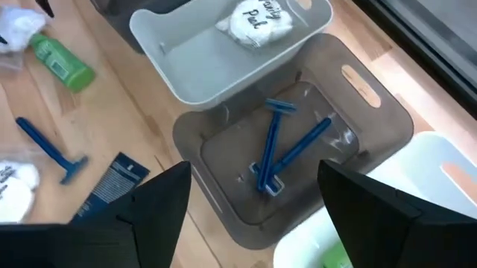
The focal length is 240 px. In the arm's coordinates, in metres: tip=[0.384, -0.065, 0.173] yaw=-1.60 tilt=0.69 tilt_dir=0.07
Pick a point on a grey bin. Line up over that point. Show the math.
Grey bin: pixel (373, 112)
Spot straight below the gripper: (258, 198)
Error right in the picture ≈ 0.124 m
Error up in the picture ≈ 0.088 m
Picture right, in the arm's axes = (cos(yaw), sin(yaw)) = (cos(-1.60), sin(-1.60)) = (-0.029, -1.000)
Picture up, in the arm's axes = (-sin(yaw), cos(yaw)) = (1.000, -0.029)
Move = error right × picture right + error up × picture up = 0.124 × (-0.029, -1.000) + 0.088 × (1.000, -0.029) = (0.084, -0.127) m
Target = tip + move = (0.384, -0.065) + (0.084, -0.127) = (0.468, -0.192) m
Length of the move = √(0.084² + (-0.127)²) = 0.152 m
Lined up already (within 0.02 m)? 0.152 ≥ 0.02, so no
